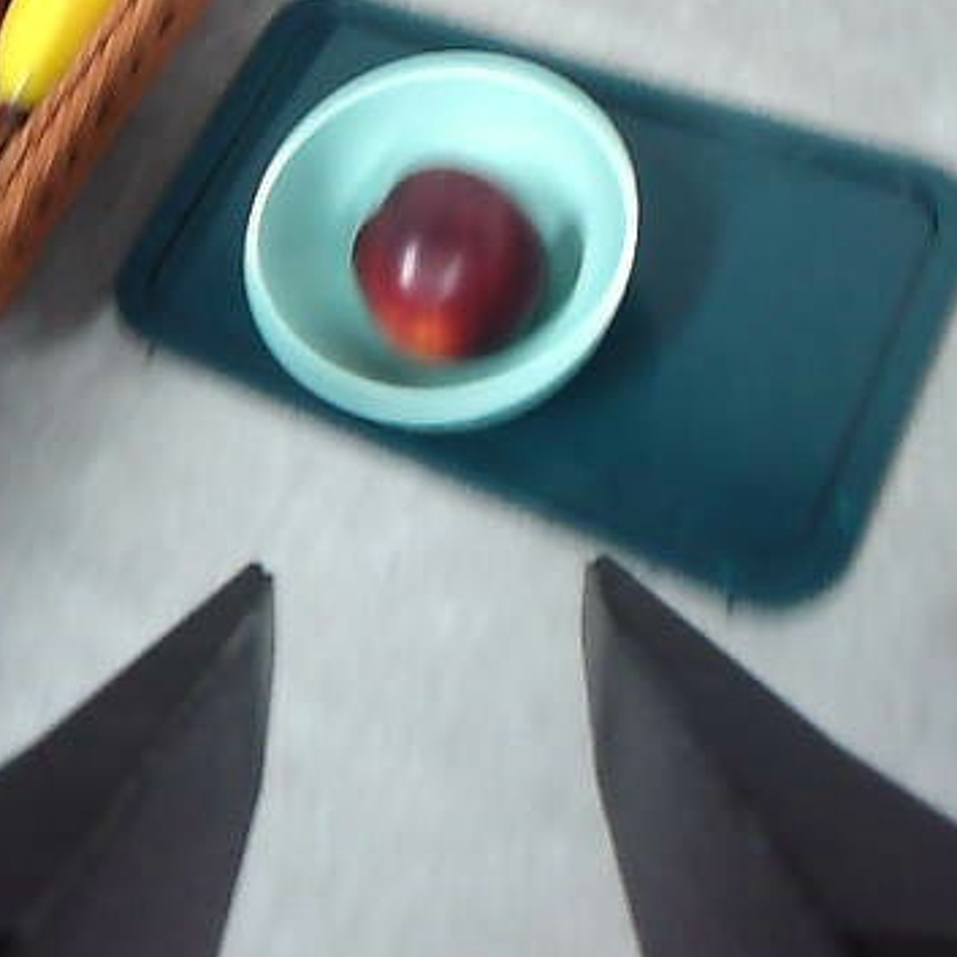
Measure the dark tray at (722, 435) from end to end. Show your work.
True size ≈ 26.8 cm
Endpoints: (217, 113), (906, 413)
Apparent size = sqrt((906 - 217)^2 + (413 - 113)^2) = 751 px
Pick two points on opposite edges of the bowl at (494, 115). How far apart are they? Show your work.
True size ≈ 12.3 cm
Endpoints: (395, 423), (487, 52)
Apparent size = sqrt((487 - 395)^2 + (423 - 52)^2) = 382 px
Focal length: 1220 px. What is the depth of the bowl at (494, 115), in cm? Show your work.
Distance from the camera = focal length * true size / apparent size = 1220 * 12.3 / 382 = 39.3 cm
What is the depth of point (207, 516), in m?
0.409
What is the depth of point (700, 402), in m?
0.388
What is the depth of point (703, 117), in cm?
42.9
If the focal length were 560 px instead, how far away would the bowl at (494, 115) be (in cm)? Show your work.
Distance from the camera = focal length * true size / apparent size = 560 * 12.3 / 382 = 18.0 cm
